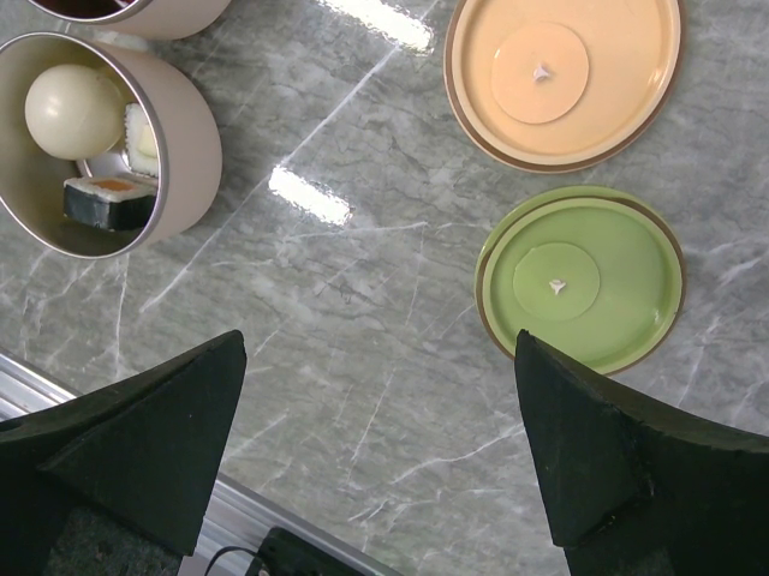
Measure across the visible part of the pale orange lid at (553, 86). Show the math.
True span ≈ 10.8 cm
Edges: (447, 86), (671, 86)
Span in pixels = 671 − 447 = 224 px
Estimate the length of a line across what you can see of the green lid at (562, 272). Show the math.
True span ≈ 10.9 cm
Edges: (481, 256), (683, 296)
Span in pixels = √((683 − 481)² + (296 − 256)²) = 206 px
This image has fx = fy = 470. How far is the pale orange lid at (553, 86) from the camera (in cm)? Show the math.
Depth = focal length × true span / span in pixels = 470 × 10.8 / 224 = 22.7 cm
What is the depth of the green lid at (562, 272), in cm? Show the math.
Depth = focal length × true span / span in pixels = 470 × 10.9 / 206 = 24.9 cm
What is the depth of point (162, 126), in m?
0.235
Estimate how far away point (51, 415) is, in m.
0.083
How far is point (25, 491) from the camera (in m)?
0.063
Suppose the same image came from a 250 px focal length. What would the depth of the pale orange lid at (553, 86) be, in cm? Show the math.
Depth = focal length × true span / span in pixels = 250 × 10.8 / 224 = 12.1 cm
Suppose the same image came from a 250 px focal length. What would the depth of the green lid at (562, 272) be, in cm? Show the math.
Depth = focal length × true span / span in pixels = 250 × 10.9 / 206 = 13.2 cm
